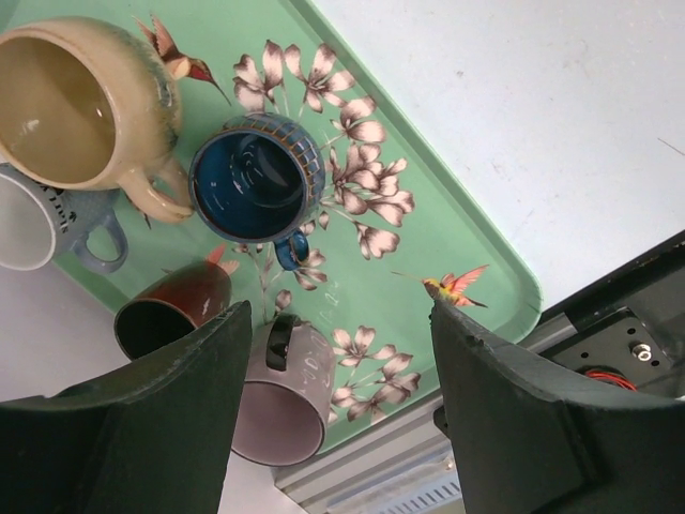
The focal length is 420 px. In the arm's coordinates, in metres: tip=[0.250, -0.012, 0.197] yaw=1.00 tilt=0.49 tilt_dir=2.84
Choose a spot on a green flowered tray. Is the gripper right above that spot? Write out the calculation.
Green flowered tray: at (396, 213)
Going straight down, the gripper lands at: (377, 187)
Error right in the picture ≈ 0.015 m
Error up in the picture ≈ -0.019 m
Picture right, in the arm's axes = (cos(yaw), sin(yaw)) = (cos(1.00), sin(1.00)) = (0.540, 0.841)
Picture up, in the arm's axes = (-sin(yaw), cos(yaw)) = (-0.841, 0.540)
Move = error right × picture right + error up × picture up = 0.015 × (0.540, 0.841) + (-0.019) × (-0.841, 0.540) = (0.024, 0.002) m
Target = tip + move = (0.250, -0.012) + (0.024, 0.002) = (0.274, -0.010) m
Distance to move = √(0.024² + 0.002²) = 0.024 m
Lined up (within 0.02 m)? 0.024 ≥ 0.02, so no
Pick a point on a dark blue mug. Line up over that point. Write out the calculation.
Dark blue mug: at (258, 174)
Going straight down, the gripper lands at: (377, 187)
Error right in the picture ≈ -0.091 m
Error up in the picture ≈ 0.010 m
Picture right, in the arm's axes = (cos(yaw), sin(yaw)) = (cos(1.00), sin(1.00)) = (0.540, 0.841)
Picture up, in the arm's axes = (-sin(yaw), cos(yaw)) = (-0.841, 0.540)
Move = error right × picture right + error up × picture up = -0.091 × (0.540, 0.841) + 0.010 × (-0.841, 0.540) = (-0.058, -0.071) m
Target = tip + move = (0.250, -0.012) + (-0.058, -0.071) = (0.192, -0.083) m
Distance to move = √((-0.058)² + (-0.071)²) = 0.092 m
Lined up to begin with (within 0.02 m)? 0.092 ≥ 0.02, so no
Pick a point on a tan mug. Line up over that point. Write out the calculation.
Tan mug: at (91, 104)
Going straight down, the gripper lands at: (377, 187)
Error right in the picture ≈ -0.204 m
Error up in the picture ≈ 0.062 m
Picture right, in the arm's axes = (cos(yaw), sin(yaw)) = (cos(1.00), sin(1.00)) = (0.540, 0.841)
Picture up, in the arm's axes = (-sin(yaw), cos(yaw)) = (-0.841, 0.540)
Move = error right × picture right + error up × picture up = -0.204 × (0.540, 0.841) + 0.062 × (-0.841, 0.540) = (-0.162, -0.138) m
Target = tip + move = (0.250, -0.012) + (-0.162, -0.138) = (0.088, -0.150) m
Distance to move = √((-0.162)² + (-0.138)²) = 0.213 m
Lined up to begin with (within 0.02 m)? 0.213 ≥ 0.02, so no
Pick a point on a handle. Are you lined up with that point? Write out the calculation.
Handle: at (93, 262)
Going straight down, the gripper lands at: (377, 187)
Error right in the picture ≈ -0.195 m
Error up in the picture ≈ -0.041 m
Picture right, in the arm's axes = (cos(yaw), sin(yaw)) = (cos(1.00), sin(1.00)) = (0.540, 0.841)
Picture up, in the arm's axes = (-sin(yaw), cos(yaw)) = (-0.841, 0.540)
Move = error right × picture right + error up × picture up = -0.195 × (0.540, 0.841) + (-0.041) × (-0.841, 0.540) = (-0.071, -0.186) m
Target = tip + move = (0.250, -0.012) + (-0.071, -0.186) = (0.179, -0.198) m
Distance to move = √((-0.071)² + (-0.186)²) = 0.199 m
Lined up (within 0.02 m)? 0.199 ≥ 0.02, so no
